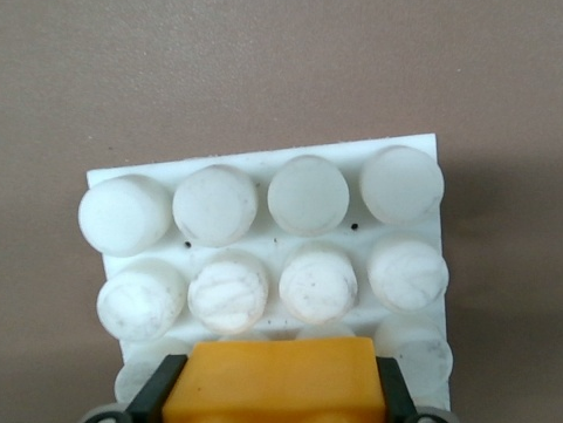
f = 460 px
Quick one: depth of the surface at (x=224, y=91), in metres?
0.156 metres

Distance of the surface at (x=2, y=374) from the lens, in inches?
7.3 inches

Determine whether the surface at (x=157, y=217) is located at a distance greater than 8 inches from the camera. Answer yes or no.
no

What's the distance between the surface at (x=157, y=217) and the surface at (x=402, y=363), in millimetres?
95 millimetres

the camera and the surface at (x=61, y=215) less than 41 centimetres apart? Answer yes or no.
yes

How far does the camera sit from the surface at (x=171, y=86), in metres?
0.156 metres

